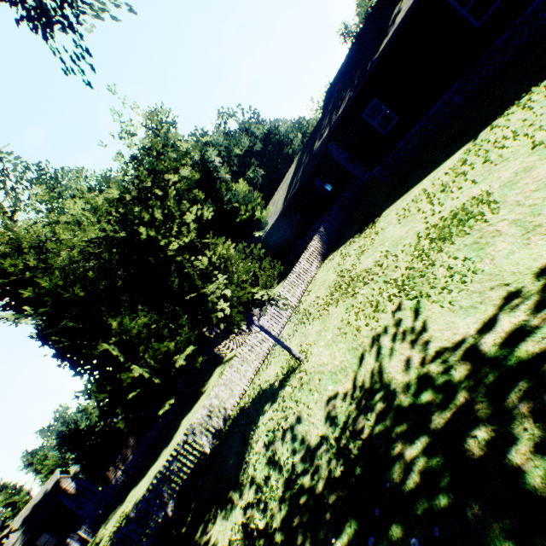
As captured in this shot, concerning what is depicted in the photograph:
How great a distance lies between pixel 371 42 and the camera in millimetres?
13039

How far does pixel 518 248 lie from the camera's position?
443 cm

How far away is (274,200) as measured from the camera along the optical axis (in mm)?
32406

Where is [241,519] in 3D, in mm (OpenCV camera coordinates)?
(-726, 5757, 6363)

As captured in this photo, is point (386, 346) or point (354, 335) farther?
point (354, 335)

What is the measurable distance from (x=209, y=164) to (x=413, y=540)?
102 ft

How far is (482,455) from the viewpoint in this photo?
2.94 m

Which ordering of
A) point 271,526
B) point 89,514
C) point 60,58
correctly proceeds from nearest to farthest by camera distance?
point 271,526 → point 60,58 → point 89,514

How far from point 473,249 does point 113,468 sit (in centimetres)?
4101

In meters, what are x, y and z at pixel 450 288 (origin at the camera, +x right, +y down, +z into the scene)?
(3.35, 0.30, 5.14)

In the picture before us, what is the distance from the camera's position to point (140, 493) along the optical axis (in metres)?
17.6

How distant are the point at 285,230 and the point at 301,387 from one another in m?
23.5

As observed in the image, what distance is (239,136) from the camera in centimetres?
3500

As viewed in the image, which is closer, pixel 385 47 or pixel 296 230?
pixel 385 47

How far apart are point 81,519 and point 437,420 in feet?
122

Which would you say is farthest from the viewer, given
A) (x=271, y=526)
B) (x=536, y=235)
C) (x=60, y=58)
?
(x=60, y=58)

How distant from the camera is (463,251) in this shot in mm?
5527

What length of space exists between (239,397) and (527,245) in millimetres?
11451

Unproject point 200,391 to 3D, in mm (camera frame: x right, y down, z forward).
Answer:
(-6446, 10442, 24125)

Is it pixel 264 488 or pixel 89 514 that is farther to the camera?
pixel 89 514

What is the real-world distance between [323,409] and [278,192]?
28.3 m

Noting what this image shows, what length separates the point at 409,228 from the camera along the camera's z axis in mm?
8625

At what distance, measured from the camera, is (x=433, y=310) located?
5246 millimetres
